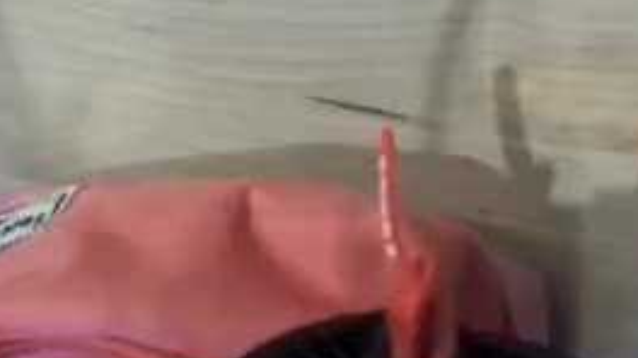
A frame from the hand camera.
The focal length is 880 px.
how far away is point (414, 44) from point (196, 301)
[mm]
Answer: 90 millimetres
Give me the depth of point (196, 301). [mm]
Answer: 218 millimetres
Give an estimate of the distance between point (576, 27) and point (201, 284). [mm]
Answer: 114 millimetres
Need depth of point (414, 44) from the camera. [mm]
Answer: 244 millimetres
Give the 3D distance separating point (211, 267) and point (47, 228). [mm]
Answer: 51 millimetres
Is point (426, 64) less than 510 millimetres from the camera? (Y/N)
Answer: Y
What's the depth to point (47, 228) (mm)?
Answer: 244 millimetres
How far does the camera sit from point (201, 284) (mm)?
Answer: 219 millimetres
